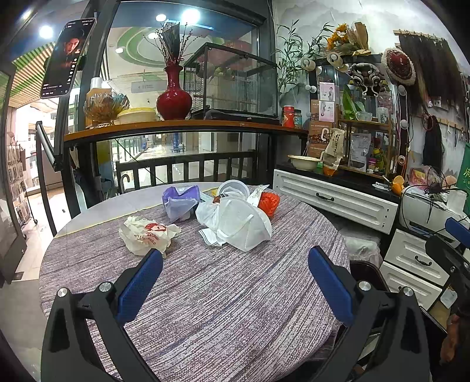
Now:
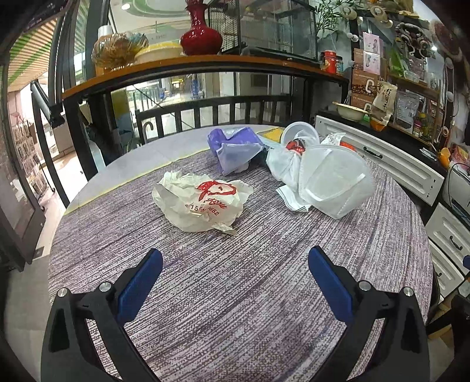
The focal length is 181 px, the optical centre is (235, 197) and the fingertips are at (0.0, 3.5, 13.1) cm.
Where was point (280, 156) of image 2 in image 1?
[204, 208]
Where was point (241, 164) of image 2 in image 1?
[181, 214]
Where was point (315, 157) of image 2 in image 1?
[222, 207]
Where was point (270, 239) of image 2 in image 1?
[189, 262]
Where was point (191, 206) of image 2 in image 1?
[137, 236]
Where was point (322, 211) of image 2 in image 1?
[235, 246]
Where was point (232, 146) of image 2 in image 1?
[175, 200]
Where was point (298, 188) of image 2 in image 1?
[215, 229]
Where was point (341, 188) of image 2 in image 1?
[238, 226]
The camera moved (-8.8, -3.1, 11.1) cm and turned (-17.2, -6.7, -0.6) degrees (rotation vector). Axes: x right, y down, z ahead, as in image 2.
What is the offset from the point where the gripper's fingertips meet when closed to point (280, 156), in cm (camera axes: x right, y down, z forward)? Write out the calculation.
In image 1: (204, 208)
Lens distortion: small
With the camera's turn undone = (204, 208) rotated by (17.2, 6.7, 0.6) degrees = (225, 153)
Disparity in x = 225 − 280 = -55 px
Pixels from centre = 225 − 235 = -10 px
Depth = (focal length × move right − pixels from centre × move ahead) / disparity = (181 × (-8.8) − (-10) × 11.1) / (-55) = (-1592.8 − (-111)) / (-55) = -1481.8 / (-55) = 26.9 cm
Right of the camera ≈ 6.9 cm
Down from the camera ≈ -6.3 cm
From the fingertips = (right, down, depth) − fingertips = (6.9, -6.3, 26.9) − (0.0, 3.5, 13.1) = (6.9, -9.8, 13.8) cm
Between the fingers? no
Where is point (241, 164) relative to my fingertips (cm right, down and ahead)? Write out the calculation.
In image 1: (181, 214)
Lens distortion: small
With the camera's turn undone = (181, 214) rotated by (17.2, 6.7, 0.6) degrees = (203, 159)
Disparity in x = 203 − 241 = -38 px
Pixels from centre = 203 − 235 = -32 px
Depth = (focal length × move right − pixels from centre × move ahead) / disparity = (181 × (-8.8) − (-32) × 11.1) / (-38) = (-1592.8 − (-355.2)) / (-38) = -1237.6 / (-38) = 32.6 cm
Right of the camera = (x − centre x) × depth / focal length = (241 − 235) × 32.6 / 181 = 1.1 cm
Down from the camera = (y − centre y) × depth / focal length = (164 − 197) × 32.6 / 181 = -5.9 cm
From the fingertips = (right, down, depth) − fingertips = (1.1, -5.9, 32.6) − (0.0, 3.5, 13.1) = (1.1, -9.4, 19.5) cm
Between the fingers? no
